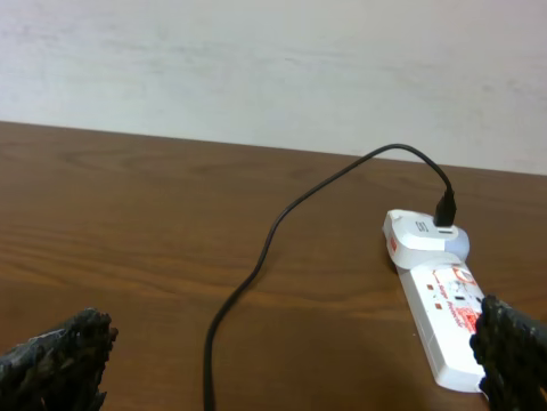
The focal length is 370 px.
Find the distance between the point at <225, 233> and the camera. about 40.4 centimetres
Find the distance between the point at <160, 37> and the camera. about 53.8 centimetres
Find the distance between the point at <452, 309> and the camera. about 29.6 centimetres
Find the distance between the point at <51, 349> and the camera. about 7.7 centimetres
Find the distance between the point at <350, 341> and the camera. about 29.2 centimetres
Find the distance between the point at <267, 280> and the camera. about 34.7 centimetres
